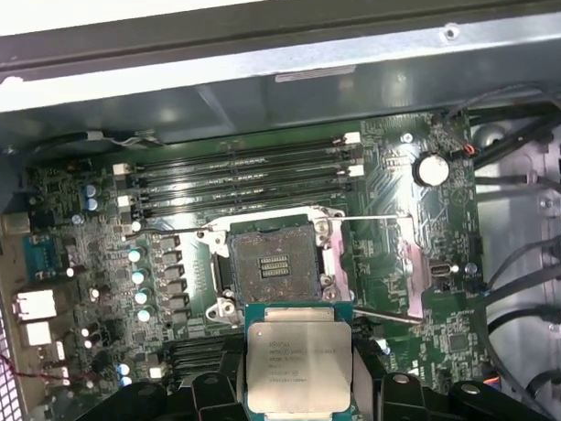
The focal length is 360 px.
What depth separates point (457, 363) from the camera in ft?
0.843

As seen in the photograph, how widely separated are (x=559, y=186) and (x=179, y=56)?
0.272 meters

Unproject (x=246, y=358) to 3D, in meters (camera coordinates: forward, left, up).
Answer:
(0.142, 0.013, -0.059)

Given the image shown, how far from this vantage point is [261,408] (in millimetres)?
143

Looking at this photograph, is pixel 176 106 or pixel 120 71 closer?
pixel 120 71

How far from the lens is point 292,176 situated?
9.63 inches

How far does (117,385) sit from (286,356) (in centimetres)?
17.6

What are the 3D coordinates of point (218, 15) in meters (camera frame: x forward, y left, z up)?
(0.093, 0.016, 0.051)

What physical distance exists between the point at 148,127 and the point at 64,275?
12.5 centimetres

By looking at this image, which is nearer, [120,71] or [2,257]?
[120,71]

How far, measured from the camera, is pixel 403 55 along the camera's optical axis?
0.096m

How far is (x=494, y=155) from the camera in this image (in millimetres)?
256

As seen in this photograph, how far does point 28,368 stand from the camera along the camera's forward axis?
0.226m

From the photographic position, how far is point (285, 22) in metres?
0.094

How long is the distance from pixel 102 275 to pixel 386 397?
215 mm

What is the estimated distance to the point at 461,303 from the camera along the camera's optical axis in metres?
0.254
